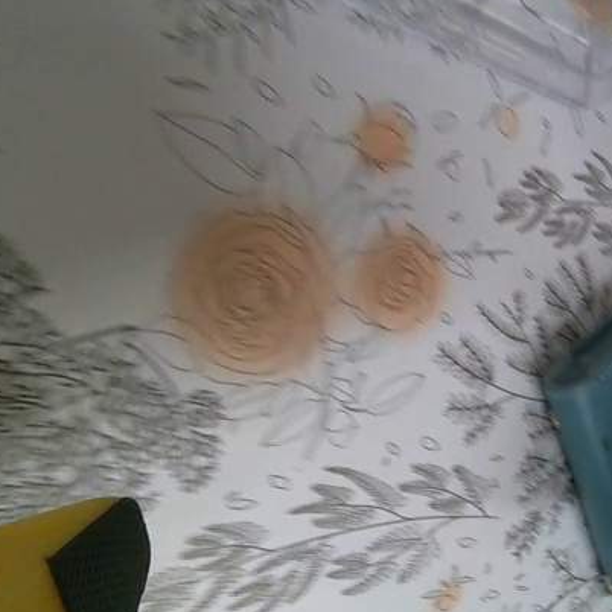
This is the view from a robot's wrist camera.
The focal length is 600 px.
How far should you strafe to line up with the white floral table cover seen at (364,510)?
left: 0.7 cm
From the fingertips, how far forward (along the gripper axis) is the white floral table cover?
about 5.1 cm
